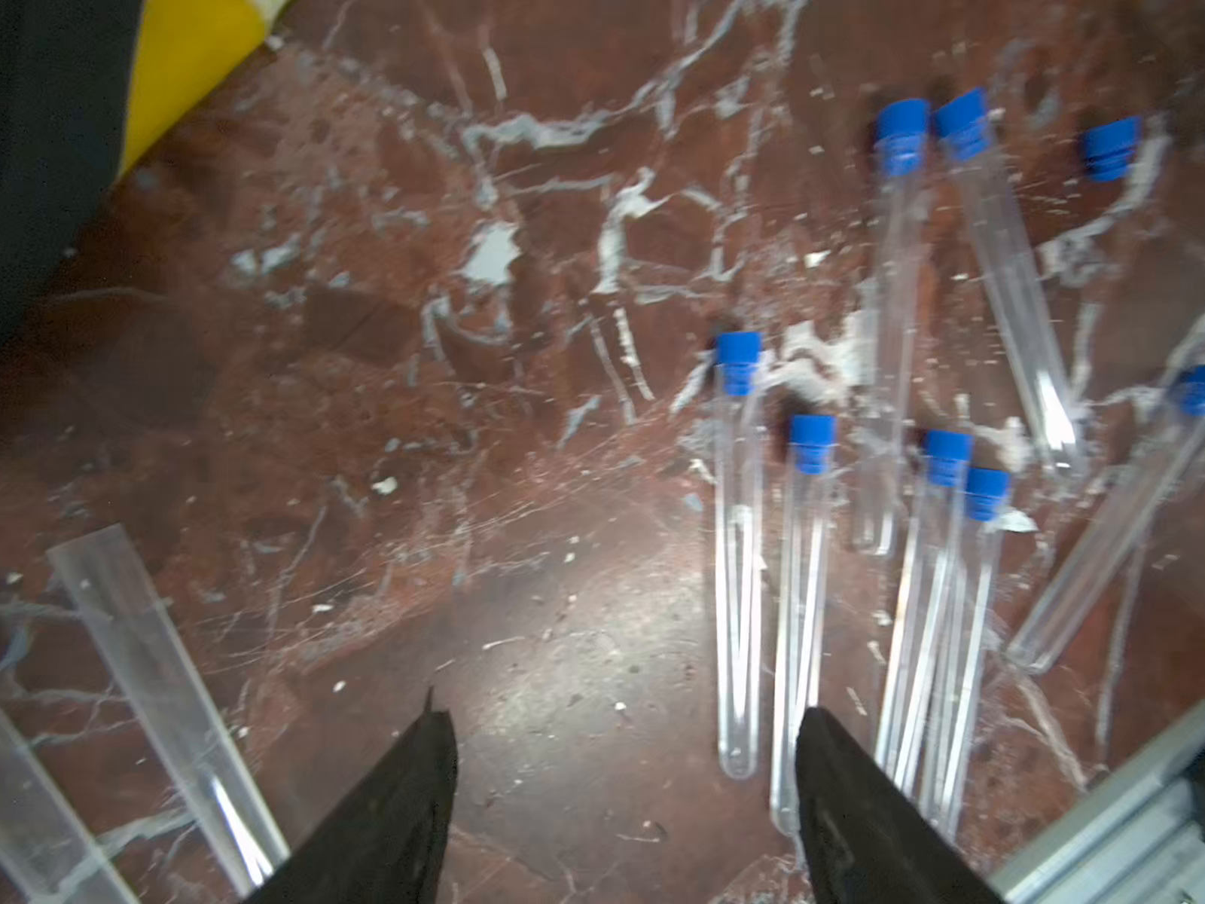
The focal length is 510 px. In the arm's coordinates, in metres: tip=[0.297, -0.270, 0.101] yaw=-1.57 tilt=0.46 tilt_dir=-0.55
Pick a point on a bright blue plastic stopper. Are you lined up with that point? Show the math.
Bright blue plastic stopper: pixel (814, 428)
Going straight down, the gripper lands at: (562, 579)
Gap right in the picture ≈ 0.090 m
Gap up in the picture ≈ 0.050 m
Picture right, in the arm's axes = (cos(yaw), sin(yaw)) = (cos(-1.57), sin(-1.57)) = (0.001, -1.000)
Picture up, in the arm's axes = (-sin(yaw), cos(yaw)) = (1.000, 0.001)
Move = gap right * picture right + gap up * picture up = 0.090 * (0.001, -1.000) + 0.050 * (1.000, 0.001) = (0.050, -0.090) m
Goal = tip + move = (0.297, -0.270) + (0.050, -0.090) = (0.347, -0.360) m
Distance to move = sqrt(0.050^2 + (-0.090)^2) = 0.103 m
Lined up (within 0.02 m)? 0.103 >= 0.02, so no
